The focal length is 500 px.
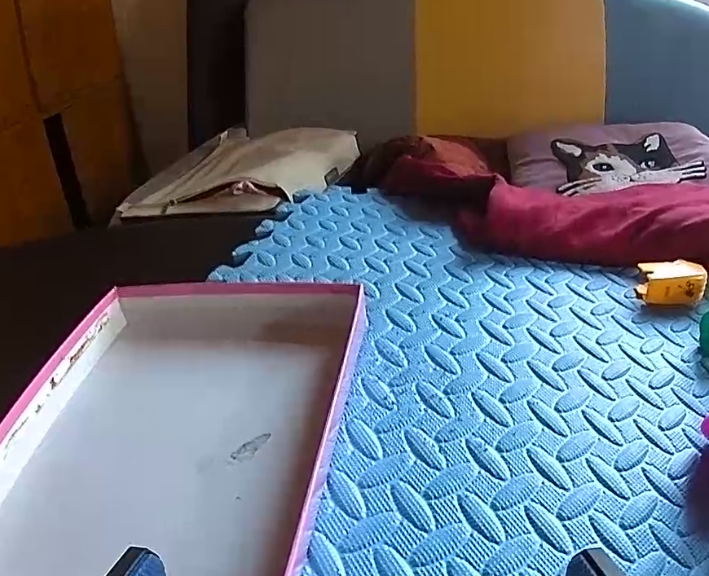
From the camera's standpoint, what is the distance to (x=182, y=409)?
0.875ft

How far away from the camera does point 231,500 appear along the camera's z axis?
0.693 feet

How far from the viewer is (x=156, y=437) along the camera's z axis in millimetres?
249

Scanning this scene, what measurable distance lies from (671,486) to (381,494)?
0.15 meters

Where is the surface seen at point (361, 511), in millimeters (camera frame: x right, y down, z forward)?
(3, 98, 205)

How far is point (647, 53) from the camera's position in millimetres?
811

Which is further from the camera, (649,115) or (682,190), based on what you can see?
(649,115)

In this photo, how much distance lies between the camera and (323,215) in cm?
49.5

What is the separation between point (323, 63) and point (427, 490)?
97.7 cm

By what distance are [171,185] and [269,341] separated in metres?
0.58

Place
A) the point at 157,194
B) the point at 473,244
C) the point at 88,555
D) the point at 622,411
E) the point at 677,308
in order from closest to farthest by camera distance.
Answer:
the point at 88,555 → the point at 622,411 → the point at 677,308 → the point at 473,244 → the point at 157,194

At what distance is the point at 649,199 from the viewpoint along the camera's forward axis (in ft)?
1.35

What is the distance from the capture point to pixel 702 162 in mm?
622

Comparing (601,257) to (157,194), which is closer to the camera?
(601,257)

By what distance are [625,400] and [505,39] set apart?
86.1cm

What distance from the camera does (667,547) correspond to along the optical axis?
0.17m

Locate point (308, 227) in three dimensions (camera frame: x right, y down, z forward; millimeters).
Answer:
(-43, -58, 473)

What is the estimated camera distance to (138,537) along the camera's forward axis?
195 millimetres

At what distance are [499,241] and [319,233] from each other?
0.16m

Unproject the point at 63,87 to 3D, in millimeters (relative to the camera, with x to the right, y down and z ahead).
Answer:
(-738, -567, 1077)

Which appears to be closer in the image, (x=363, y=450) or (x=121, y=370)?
(x=363, y=450)

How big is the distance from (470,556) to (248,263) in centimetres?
30.5

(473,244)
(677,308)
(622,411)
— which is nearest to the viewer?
(622,411)
